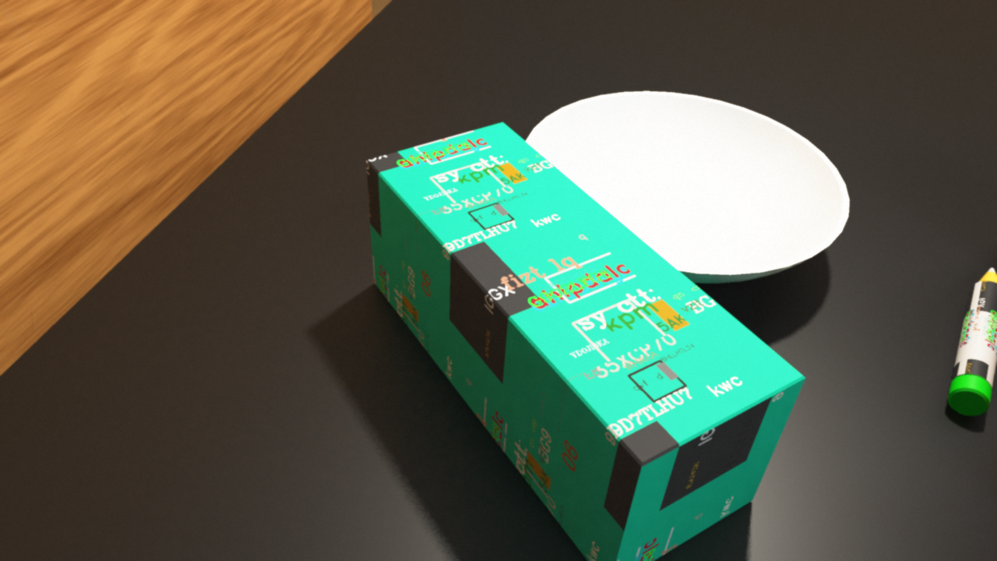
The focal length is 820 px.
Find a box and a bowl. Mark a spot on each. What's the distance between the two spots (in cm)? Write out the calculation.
Box: at (576, 344), depth ≈ 28.1 cm
Bowl: at (700, 181), depth ≈ 48.4 cm
Gap in the image plane ≈ 12.2 cm
Depth gap = 48.4 - 28.1 = 20.3 cm
Distance = sqrt(gap in the image plane^2 + depth gap^2) = sqrt(12.2^2 + 20.3^2) = 23.7 cm
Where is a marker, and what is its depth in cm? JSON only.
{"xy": [977, 351], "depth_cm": 37.0}
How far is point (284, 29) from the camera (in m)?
0.807
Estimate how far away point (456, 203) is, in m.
0.339
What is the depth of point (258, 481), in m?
0.317
